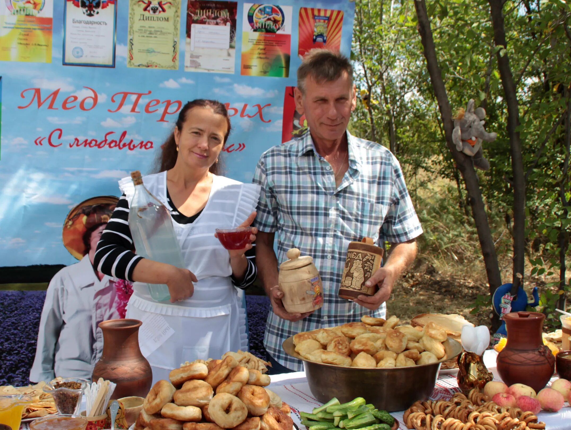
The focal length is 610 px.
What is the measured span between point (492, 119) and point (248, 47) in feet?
14.9

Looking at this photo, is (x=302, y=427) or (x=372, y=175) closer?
(x=302, y=427)

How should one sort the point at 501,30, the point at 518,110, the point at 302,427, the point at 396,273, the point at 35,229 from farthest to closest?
the point at 518,110 > the point at 501,30 > the point at 35,229 > the point at 396,273 > the point at 302,427

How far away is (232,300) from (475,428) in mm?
1298

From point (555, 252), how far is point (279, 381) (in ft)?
10.8

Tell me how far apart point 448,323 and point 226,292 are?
94 centimetres

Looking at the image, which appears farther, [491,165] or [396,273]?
[491,165]

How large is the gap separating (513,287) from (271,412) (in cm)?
298

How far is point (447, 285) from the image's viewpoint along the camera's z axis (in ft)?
25.5

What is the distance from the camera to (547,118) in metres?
4.96

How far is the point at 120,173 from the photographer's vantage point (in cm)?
324

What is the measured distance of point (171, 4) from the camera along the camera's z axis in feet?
10.6

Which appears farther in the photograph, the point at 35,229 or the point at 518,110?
the point at 518,110

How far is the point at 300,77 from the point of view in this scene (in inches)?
105

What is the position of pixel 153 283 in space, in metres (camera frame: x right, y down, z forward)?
(-0.52, 0.27, 2.42)

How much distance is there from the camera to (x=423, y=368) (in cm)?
188

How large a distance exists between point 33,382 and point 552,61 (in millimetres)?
4362

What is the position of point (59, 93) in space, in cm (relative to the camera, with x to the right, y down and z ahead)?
(-118, -63, 315)

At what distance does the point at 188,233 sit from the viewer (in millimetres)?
2584

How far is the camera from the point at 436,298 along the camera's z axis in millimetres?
7522

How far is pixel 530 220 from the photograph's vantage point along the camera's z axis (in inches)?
254

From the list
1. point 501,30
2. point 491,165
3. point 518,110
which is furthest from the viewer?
point 491,165

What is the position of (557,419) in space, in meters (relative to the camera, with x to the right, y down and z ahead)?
(0.83, 0.62, 1.90)
